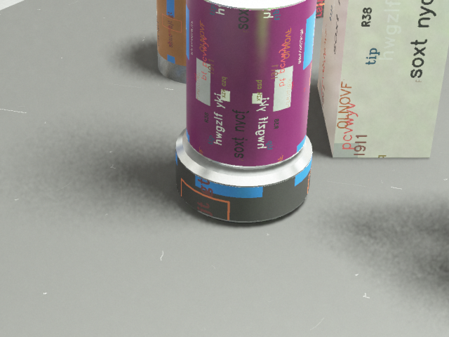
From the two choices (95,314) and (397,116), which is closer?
(95,314)

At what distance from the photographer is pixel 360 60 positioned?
606 mm

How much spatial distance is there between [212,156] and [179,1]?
0.167 m

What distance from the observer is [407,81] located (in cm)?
61.5

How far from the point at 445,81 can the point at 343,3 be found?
17.0cm

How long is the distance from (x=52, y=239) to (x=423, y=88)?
0.252m

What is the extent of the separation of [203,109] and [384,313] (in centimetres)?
15.4

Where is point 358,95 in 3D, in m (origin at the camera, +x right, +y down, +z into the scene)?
(0.086, -0.047, 0.620)

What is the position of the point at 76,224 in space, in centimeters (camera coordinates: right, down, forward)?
(-9.0, 3.4, 58.3)

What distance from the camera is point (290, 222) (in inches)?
23.16

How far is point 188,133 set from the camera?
23.00 inches

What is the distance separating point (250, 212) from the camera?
0.577 metres

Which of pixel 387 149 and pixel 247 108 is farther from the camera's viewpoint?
pixel 387 149

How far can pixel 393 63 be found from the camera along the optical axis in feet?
1.994

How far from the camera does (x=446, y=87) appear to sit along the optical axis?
73.0cm

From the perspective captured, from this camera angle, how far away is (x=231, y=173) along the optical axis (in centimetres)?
56.9

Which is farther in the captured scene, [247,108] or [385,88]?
[385,88]

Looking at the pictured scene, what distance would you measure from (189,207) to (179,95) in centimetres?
13.8

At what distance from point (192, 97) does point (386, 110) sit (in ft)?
0.459

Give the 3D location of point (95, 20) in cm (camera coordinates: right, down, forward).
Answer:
(-10.9, -12.5, 81.4)

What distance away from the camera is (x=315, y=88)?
726 millimetres
